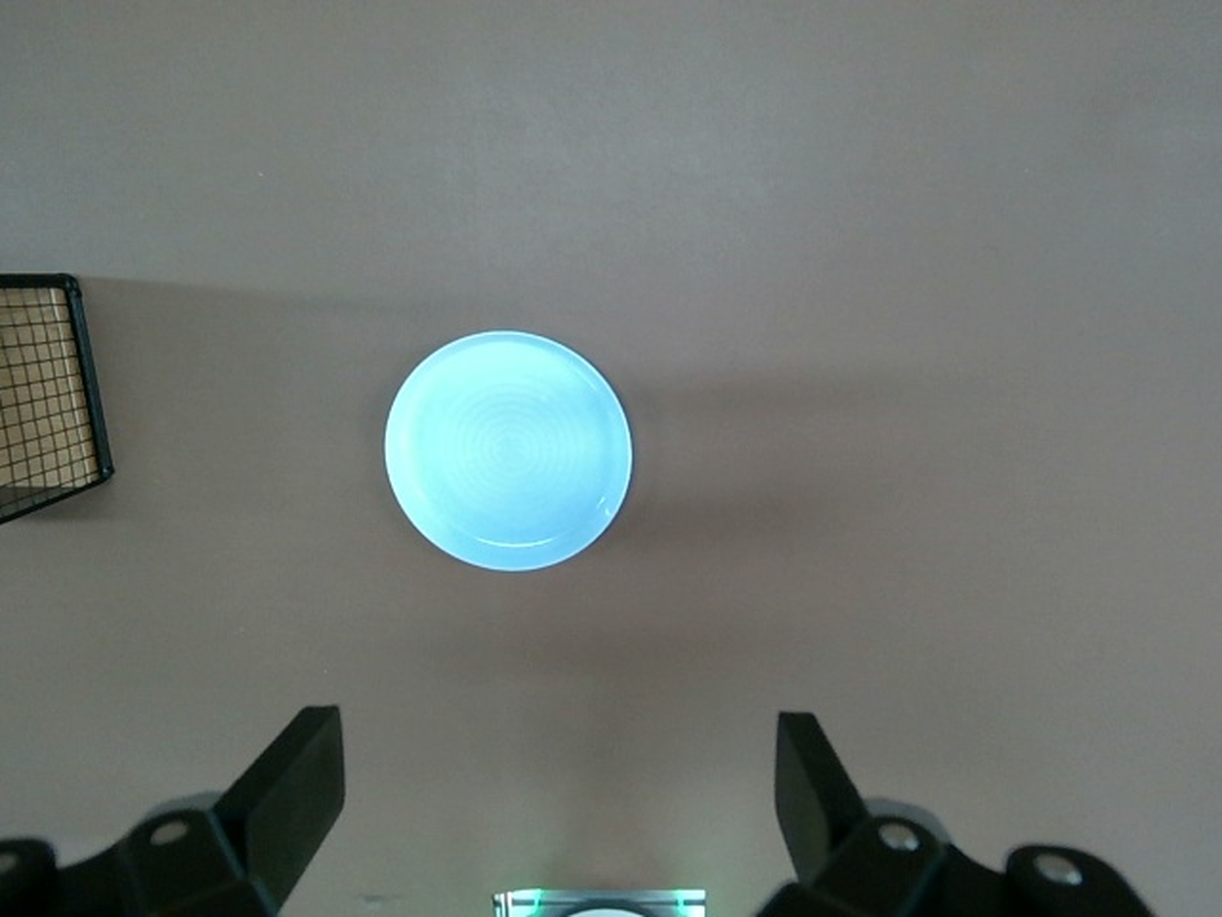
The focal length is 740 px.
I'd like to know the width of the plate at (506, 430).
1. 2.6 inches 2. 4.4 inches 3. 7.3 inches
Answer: 3.
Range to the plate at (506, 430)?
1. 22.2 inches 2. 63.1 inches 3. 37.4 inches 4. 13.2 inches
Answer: 1.
